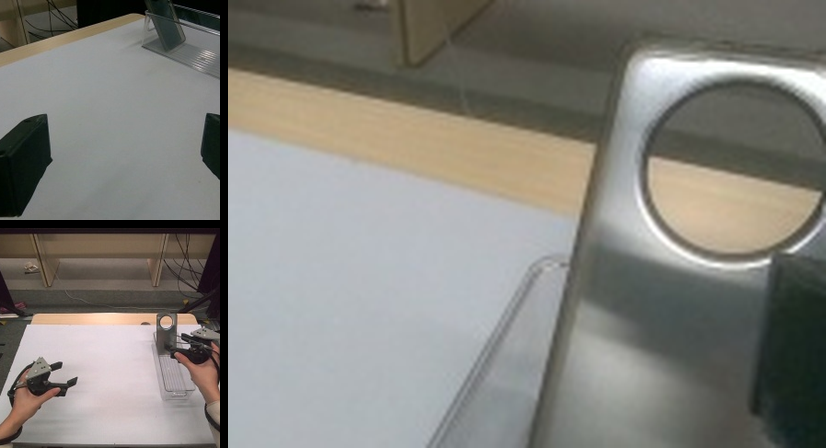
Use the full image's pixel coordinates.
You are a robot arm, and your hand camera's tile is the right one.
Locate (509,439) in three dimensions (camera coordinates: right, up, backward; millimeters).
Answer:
(-7, -80, -278)

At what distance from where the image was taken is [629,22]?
2110 millimetres

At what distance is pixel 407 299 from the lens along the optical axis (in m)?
0.336

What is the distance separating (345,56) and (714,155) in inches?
38.37

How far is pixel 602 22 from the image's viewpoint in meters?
2.110

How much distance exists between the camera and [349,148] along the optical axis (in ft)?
1.529

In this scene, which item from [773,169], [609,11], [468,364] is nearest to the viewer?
[468,364]

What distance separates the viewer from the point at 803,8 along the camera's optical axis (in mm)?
2179

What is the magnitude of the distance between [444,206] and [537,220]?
4.8cm

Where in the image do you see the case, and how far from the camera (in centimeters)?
(697, 353), 23.0 centimeters

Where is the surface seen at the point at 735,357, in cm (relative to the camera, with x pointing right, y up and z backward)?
(5.9, -3.9, -22.8)

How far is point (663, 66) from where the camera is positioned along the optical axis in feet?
0.772

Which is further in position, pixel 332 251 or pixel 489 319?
pixel 332 251

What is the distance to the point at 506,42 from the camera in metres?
2.010

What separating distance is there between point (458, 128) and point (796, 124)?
1.383 meters

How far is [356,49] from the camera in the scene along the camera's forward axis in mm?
1985

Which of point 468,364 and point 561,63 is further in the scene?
point 561,63

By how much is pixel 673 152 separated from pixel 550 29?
2.111 ft
